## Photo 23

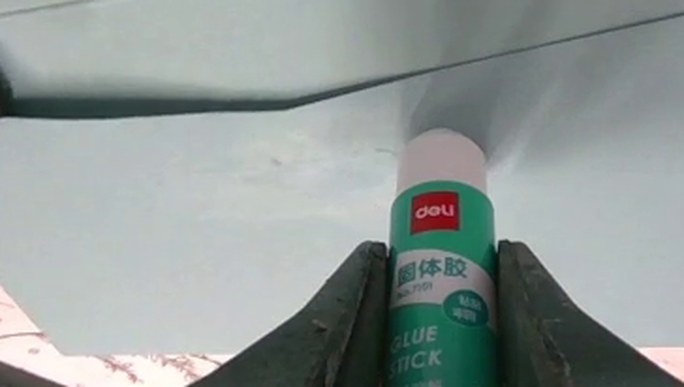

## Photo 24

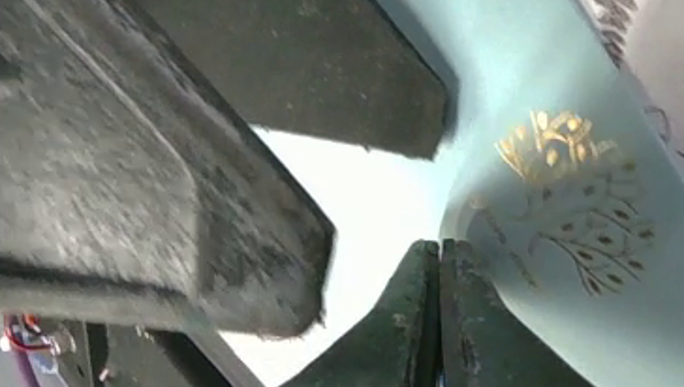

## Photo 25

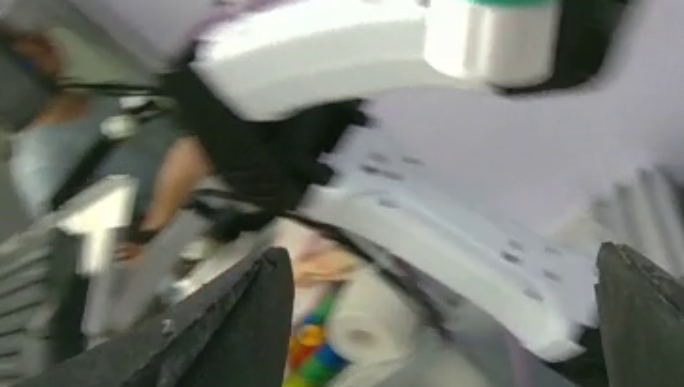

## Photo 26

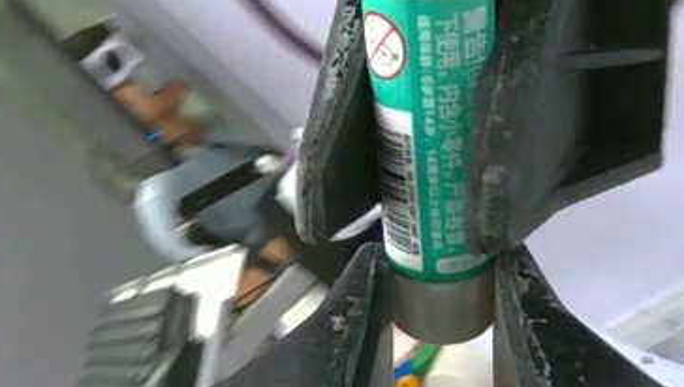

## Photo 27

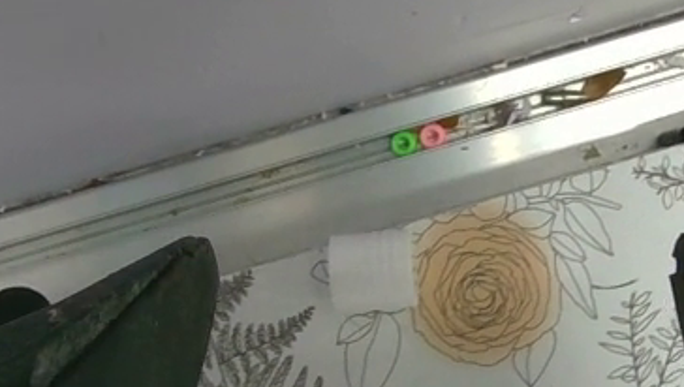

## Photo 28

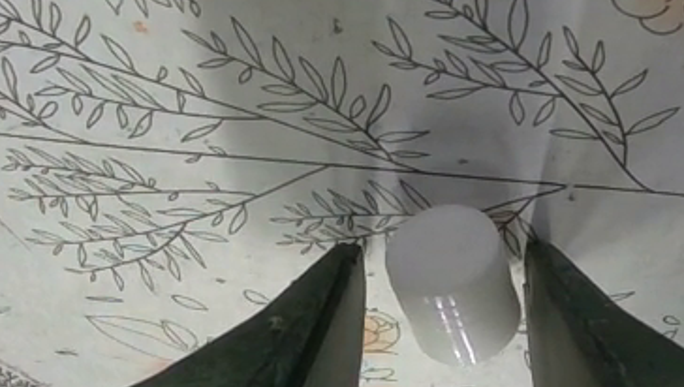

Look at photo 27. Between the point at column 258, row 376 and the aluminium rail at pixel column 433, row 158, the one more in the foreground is the point at column 258, row 376.
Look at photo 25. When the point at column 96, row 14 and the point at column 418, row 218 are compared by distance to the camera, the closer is the point at column 418, row 218.
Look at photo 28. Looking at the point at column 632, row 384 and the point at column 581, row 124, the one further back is the point at column 581, row 124.
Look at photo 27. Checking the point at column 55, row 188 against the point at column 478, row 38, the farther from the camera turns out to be the point at column 55, row 188.
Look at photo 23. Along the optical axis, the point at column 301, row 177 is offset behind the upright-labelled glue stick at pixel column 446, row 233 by 46 millimeters.
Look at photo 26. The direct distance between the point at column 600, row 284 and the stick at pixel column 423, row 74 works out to 796 millimeters.
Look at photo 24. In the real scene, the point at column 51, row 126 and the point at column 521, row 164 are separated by 76 millimeters, point to point.
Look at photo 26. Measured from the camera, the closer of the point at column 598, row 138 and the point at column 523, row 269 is the point at column 523, row 269.
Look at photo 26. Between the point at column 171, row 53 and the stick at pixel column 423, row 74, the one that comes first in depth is the stick at pixel column 423, row 74.
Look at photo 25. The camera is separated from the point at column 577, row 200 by 860 millimeters.
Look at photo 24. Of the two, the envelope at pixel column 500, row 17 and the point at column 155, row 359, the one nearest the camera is the envelope at pixel column 500, row 17.
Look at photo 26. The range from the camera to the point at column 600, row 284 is 853 millimeters.
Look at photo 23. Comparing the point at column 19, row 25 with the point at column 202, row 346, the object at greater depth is the point at column 202, row 346.
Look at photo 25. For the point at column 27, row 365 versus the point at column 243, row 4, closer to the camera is the point at column 243, row 4.
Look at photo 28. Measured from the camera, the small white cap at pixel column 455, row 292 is 137 millimeters away.
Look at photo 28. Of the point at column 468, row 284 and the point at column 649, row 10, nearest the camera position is the point at column 649, row 10.
